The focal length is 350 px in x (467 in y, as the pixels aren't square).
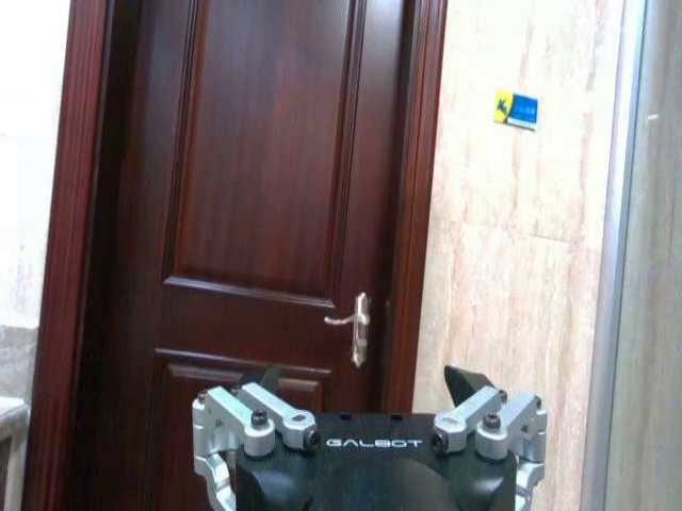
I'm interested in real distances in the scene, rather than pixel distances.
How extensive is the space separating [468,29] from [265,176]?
1.993ft

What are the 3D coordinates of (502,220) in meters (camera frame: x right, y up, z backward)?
(0.415, 0.077, -0.904)

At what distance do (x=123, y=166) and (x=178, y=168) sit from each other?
0.13 meters

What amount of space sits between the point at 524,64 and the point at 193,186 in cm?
91.3

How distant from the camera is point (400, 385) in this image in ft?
2.72

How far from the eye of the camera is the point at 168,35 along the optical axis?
88.1 cm

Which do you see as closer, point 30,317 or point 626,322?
point 30,317

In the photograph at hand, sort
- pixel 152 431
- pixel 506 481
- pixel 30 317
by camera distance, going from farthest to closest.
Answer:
pixel 152 431 → pixel 30 317 → pixel 506 481

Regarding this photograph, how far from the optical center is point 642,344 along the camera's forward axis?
2.976 ft

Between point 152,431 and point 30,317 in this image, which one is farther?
point 152,431

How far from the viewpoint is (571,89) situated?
3.095ft

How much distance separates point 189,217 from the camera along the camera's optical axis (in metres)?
0.88

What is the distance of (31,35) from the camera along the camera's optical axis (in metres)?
0.75

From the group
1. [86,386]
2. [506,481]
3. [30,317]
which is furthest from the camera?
[86,386]

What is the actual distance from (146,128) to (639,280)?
1.33m

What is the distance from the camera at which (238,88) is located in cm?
90.6

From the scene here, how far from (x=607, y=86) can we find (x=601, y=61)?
0.06 meters

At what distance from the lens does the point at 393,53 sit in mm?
970

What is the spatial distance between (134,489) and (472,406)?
3.245ft

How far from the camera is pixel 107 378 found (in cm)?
84.0

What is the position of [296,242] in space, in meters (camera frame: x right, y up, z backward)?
(-0.128, 0.035, -0.919)

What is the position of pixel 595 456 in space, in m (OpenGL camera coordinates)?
(0.664, -0.392, -0.904)
